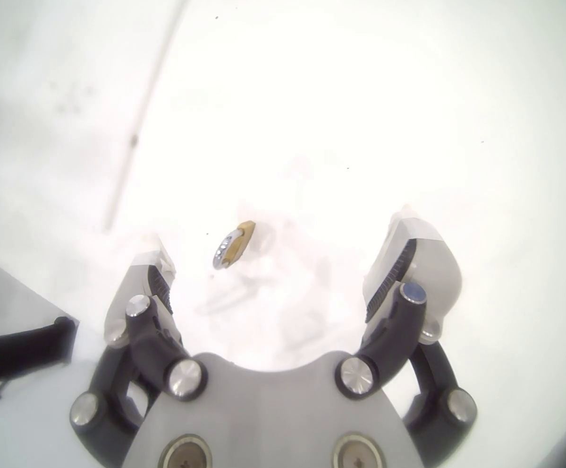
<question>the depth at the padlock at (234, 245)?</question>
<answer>192 mm</answer>
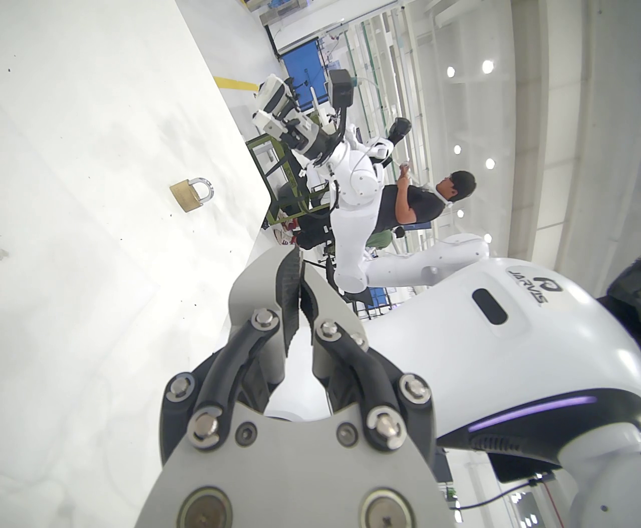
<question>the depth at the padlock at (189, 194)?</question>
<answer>364 mm</answer>
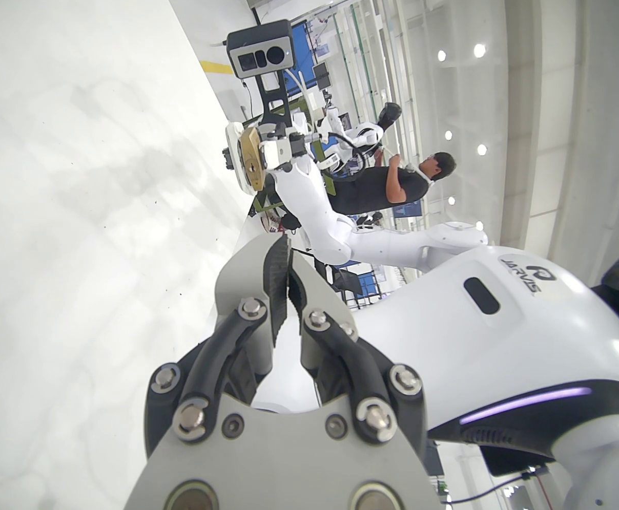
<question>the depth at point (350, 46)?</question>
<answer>4635 mm</answer>
